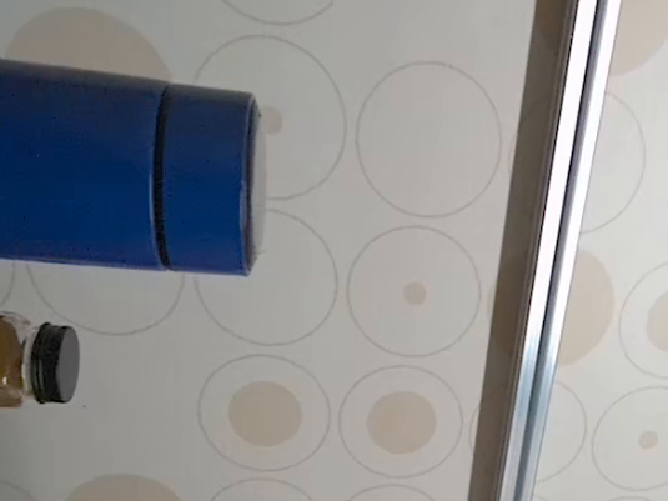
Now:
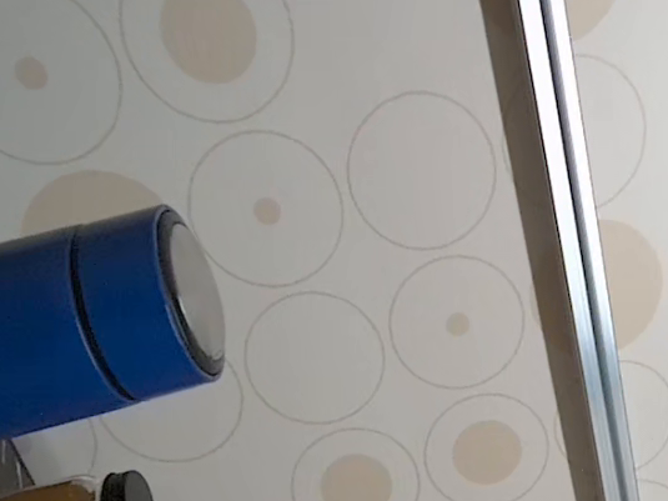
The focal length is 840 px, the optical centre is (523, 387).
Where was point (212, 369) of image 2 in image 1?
[249, 266]
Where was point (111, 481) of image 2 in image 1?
[48, 331]
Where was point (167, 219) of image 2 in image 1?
[255, 109]
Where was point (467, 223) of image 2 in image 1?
[455, 203]
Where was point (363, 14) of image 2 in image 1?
out of view
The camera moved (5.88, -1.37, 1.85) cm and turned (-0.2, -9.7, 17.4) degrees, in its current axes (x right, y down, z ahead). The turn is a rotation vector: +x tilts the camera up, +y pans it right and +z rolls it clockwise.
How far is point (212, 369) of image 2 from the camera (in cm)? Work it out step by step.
Match in image 1: (249, 266)
Lens distortion: small, but non-square pixels can throw off triangulation
Depth ≈ 31.8 cm
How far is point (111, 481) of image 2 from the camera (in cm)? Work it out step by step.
Match in image 1: (48, 331)
Lens distortion: small
With the camera's turn undone = (48, 331) rotated by (0.2, 9.7, -17.4) degrees = (223, 446)
Shift in x = 223 - 111 = 112 px
Pixels from centre = 223 - 523 = -300 px
Depth = (focal length * move right - pixels from centre * move ahead) / shift = (840 * 5.88 - (-300) * 1.85) / 112 = (4939.2 - (-555)) / 112 = 5494.2 / 112 = 49.1 cm
